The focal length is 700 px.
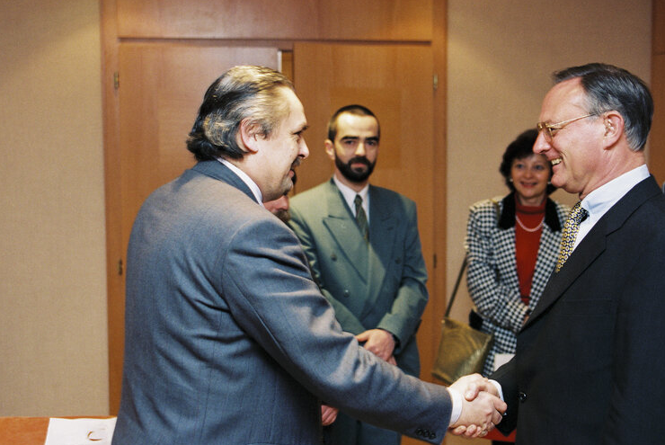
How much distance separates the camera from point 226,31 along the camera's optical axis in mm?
3804

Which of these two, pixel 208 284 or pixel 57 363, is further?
pixel 57 363

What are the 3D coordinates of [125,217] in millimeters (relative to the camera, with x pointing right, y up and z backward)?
(-1118, 29, -3802)

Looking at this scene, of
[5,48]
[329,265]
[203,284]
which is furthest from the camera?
[5,48]

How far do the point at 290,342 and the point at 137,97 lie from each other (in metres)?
2.63

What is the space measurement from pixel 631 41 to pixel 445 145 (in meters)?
1.28

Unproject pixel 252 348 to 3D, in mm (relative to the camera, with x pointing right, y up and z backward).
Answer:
(-178, -278, -1555)

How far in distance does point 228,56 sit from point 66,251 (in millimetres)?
1373

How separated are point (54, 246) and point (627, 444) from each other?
315cm

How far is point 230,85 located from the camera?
1772 millimetres

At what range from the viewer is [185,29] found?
3.78m

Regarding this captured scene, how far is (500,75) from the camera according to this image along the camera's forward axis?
4.05 m

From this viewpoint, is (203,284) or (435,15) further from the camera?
(435,15)

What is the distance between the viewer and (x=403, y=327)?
2.96 metres

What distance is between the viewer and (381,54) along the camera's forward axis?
3902 mm

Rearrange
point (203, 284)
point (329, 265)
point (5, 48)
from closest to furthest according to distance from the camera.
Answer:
point (203, 284) < point (329, 265) < point (5, 48)

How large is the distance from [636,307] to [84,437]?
4.99 ft

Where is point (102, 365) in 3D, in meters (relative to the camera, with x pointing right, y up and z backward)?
(-1.25, -0.78, -3.85)

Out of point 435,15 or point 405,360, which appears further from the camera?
point 435,15

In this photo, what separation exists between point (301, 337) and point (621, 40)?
341 centimetres

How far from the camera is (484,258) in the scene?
3.33 m

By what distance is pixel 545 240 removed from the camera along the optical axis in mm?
3230

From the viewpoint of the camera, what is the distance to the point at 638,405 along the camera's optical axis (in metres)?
1.51
